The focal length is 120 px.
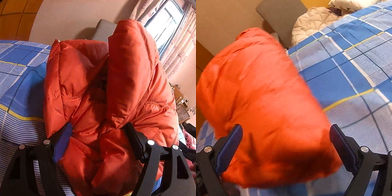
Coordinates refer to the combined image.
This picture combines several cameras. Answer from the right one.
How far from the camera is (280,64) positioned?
185 millimetres

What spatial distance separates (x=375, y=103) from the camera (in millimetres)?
160

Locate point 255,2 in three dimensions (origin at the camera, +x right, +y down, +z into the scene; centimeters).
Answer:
(-41.1, -108.2, 92.3)

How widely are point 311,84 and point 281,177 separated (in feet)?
0.717

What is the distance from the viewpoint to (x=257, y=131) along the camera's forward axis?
136 millimetres

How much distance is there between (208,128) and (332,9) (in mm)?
1236

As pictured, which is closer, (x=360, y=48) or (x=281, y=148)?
(x=281, y=148)

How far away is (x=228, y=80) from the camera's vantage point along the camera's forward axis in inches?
6.97

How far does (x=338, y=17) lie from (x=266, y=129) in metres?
0.937

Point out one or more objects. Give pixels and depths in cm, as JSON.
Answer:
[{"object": "beige quilt", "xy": [314, 21], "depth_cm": 72.7}, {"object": "grey cushion", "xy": [283, 12], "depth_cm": 82.4}, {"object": "jacket", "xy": [258, 104], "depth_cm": 14.9}, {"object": "cover", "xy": [371, 74], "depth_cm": 19.9}]

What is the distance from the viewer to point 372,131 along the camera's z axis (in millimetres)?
141

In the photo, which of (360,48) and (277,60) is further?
(360,48)

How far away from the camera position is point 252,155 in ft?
0.442

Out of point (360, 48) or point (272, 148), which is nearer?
point (272, 148)

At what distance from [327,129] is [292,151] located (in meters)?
0.046

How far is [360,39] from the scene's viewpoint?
26.9 cm

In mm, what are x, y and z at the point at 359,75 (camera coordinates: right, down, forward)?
(142, -46, 216)

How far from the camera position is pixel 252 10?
98.8 centimetres
